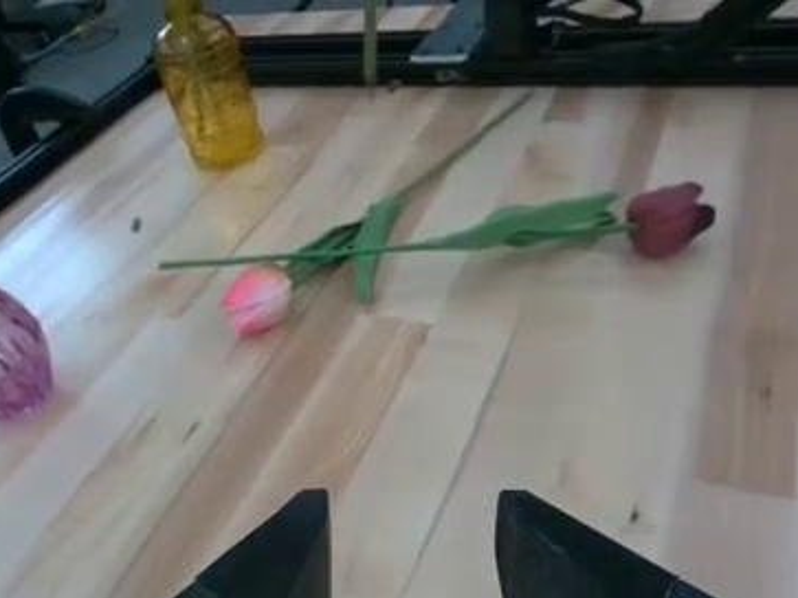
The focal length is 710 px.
Q1. If the dark red tulip at (667, 216) is pushed straight away from the loose pink tulip at (258, 297), which way does the dark red tulip at (667, 216) slide in the image, left or right?
Options: left | right
A1. right

Q2. Suppose a bug flipped the camera feed horizontally. Would the dark red tulip at (667, 216) then show up to the right or left of the loose pink tulip at (258, 297)?
Options: left | right
A2. left

